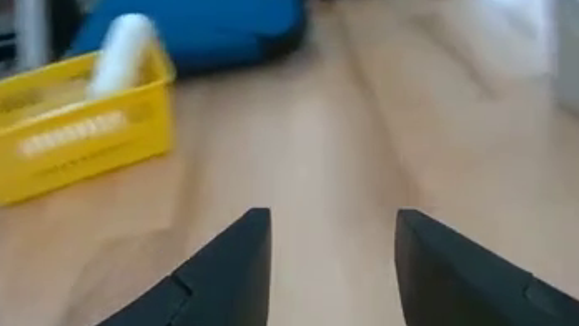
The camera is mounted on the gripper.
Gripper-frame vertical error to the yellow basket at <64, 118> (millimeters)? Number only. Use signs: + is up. -56
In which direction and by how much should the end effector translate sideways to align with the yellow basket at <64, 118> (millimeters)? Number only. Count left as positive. 158
